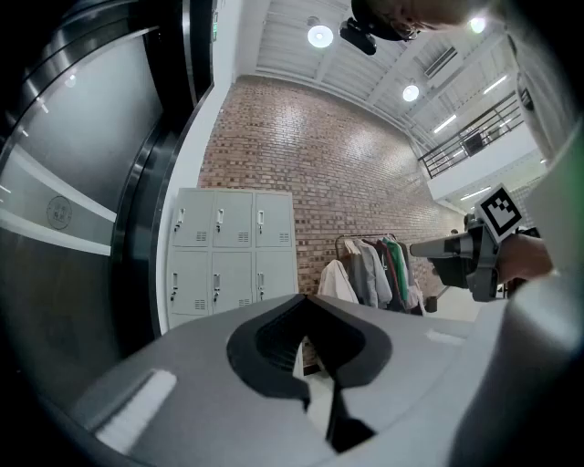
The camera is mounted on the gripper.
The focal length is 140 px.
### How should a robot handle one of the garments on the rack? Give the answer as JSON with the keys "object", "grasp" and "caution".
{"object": "hanging garment", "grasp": "pinch the fabric gently near the shoulder or take hold of the hanger", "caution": "lift it clear of the rail without snagging the neighbouring clothes"}

### If I'm looking through this camera, how far away is the lockers located at x=233, y=256? Round it. Use a full sentence.
Seen from the camera, the lockers located at x=233, y=256 lie at a depth of 0.8 m.

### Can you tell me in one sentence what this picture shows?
A wide fisheye view past dark gripper jaws shows a high-ceilinged room with a brick wall, pale metal lockers, a rack of clothes, and a person at the right beside a second device with a black-and-white square marker.

### please estimate depth for the surface at x=355, y=270
Round it. Use a full sentence.
The range from the camera to the surface at x=355, y=270 is 1.1 m.

### Let me know whether the surface at x=276, y=117 is farther from the camera than 4 m. Reply YES or NO.
NO

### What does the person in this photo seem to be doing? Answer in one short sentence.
Someone seems to be holding or operating gripper devices, though the exact task isn't clear.

### How far does the surface at x=284, y=119 lie from the point of view of this shot? Round it. Use a full sentence.
The range from the camera to the surface at x=284, y=119 is 1.9 m.

